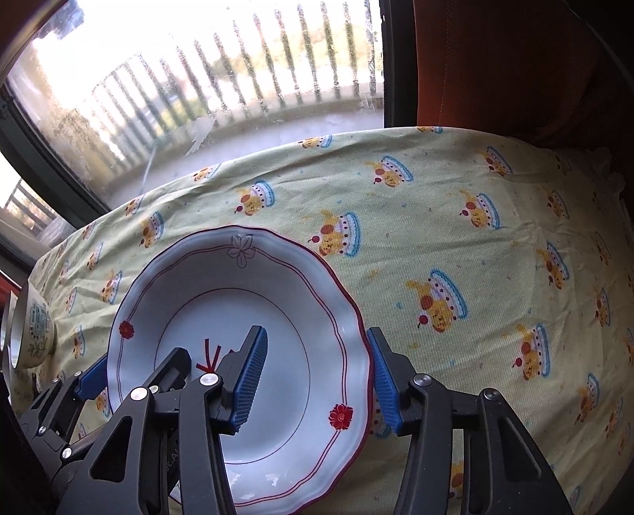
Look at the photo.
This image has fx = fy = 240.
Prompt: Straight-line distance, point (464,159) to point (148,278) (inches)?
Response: Around 10.8in.

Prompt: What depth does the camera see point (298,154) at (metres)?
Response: Around 0.205m.

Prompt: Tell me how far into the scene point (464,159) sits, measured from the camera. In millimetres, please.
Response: Around 175mm.

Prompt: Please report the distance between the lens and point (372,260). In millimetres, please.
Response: Around 153mm.

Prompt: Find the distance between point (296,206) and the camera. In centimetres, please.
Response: Around 18.1cm.

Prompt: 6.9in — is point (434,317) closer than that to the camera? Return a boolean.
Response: True

